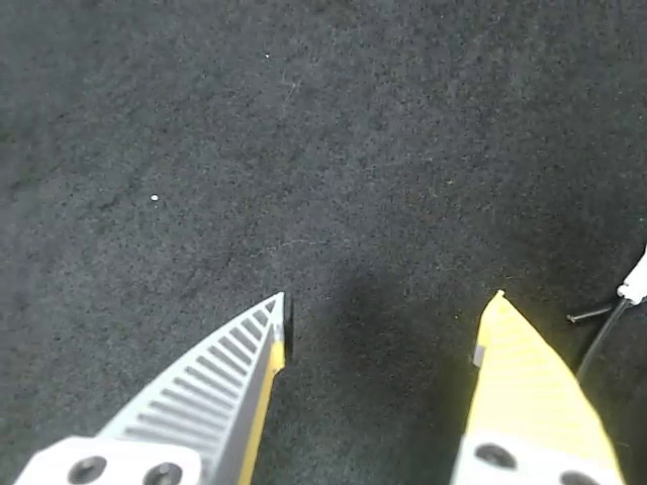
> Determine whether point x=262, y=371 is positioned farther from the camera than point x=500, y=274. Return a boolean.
false
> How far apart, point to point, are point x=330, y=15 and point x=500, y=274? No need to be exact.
109 mm
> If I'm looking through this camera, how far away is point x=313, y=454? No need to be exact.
160 mm
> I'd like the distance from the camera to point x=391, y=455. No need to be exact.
161 mm
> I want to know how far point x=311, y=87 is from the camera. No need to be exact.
161 mm
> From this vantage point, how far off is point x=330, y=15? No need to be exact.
162 mm
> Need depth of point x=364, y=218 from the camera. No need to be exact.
161 mm
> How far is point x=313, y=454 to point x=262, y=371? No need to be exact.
72 mm
